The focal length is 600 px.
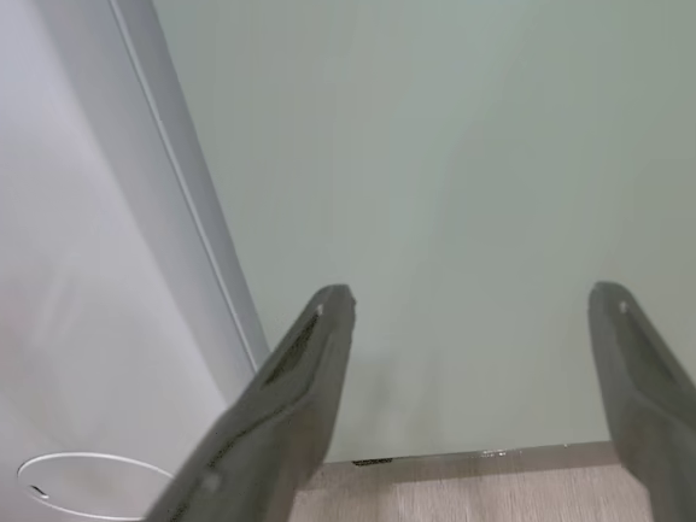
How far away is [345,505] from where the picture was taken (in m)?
0.53

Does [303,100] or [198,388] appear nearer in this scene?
[303,100]

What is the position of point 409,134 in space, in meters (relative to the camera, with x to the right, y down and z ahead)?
(0.027, -0.056, 0.262)

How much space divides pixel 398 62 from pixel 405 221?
83 millimetres

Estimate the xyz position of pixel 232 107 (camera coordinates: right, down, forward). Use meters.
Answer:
(-0.047, -0.064, 0.260)

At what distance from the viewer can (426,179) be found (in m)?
0.28

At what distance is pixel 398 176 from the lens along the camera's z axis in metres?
0.28

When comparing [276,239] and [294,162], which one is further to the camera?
[276,239]

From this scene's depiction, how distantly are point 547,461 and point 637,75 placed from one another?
0.40 m

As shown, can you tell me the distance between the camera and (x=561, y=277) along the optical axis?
317mm

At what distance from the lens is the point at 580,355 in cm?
36.2

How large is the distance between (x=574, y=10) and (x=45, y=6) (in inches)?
7.63

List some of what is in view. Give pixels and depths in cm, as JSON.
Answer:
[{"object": "small round cover", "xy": [94, 485], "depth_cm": 46.8}]

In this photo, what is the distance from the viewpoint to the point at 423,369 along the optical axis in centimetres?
37.7

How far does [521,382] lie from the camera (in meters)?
0.38

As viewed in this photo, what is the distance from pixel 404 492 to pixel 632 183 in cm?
36.9

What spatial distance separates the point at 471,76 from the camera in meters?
0.24

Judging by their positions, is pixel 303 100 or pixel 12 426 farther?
pixel 12 426
